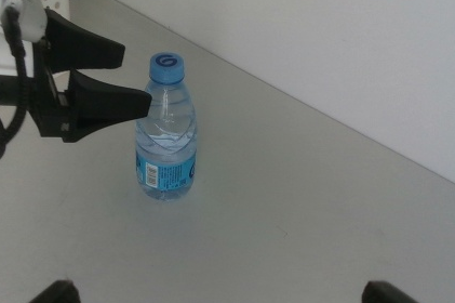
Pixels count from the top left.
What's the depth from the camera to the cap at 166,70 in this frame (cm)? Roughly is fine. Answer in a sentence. The range from the camera to the cap at 166,70 is 44cm.
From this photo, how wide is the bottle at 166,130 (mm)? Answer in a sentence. Side to side, the width of the bottle at 166,130 is about 60mm.
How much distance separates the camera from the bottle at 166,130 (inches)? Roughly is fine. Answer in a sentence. Measured from the camera, the bottle at 166,130 is 19in away.
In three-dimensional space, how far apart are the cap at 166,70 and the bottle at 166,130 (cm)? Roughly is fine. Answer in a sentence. The distance of the cap at 166,70 from the bottle at 166,130 is about 6cm.
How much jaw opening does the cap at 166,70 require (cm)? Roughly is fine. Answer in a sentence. The span of the cap at 166,70 from edge to edge is 3cm.
